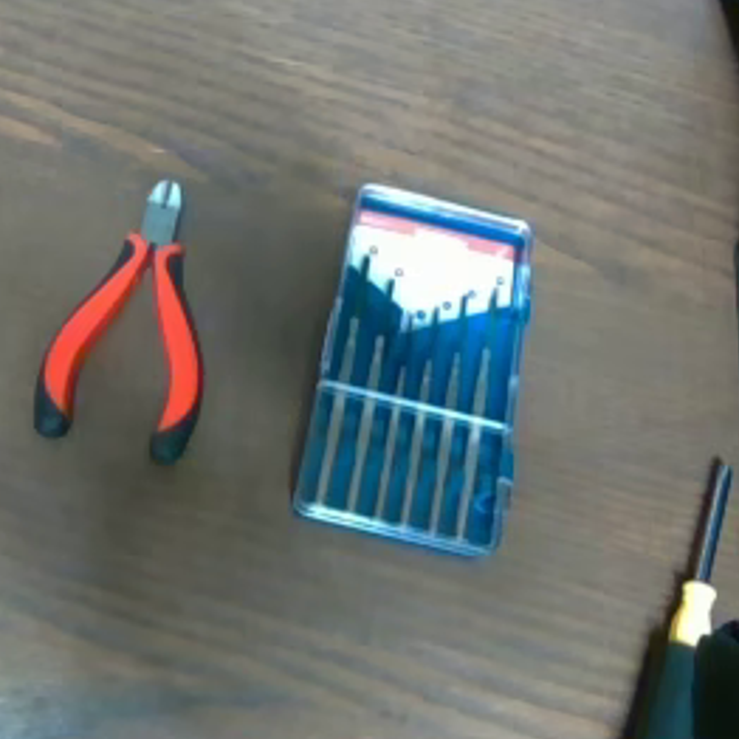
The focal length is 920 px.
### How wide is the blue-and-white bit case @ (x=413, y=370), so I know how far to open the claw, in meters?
approximately 0.073 m

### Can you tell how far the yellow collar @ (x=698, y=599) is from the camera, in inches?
approximately 12.2 in

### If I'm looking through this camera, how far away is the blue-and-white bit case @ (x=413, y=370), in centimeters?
approximately 33.2 cm

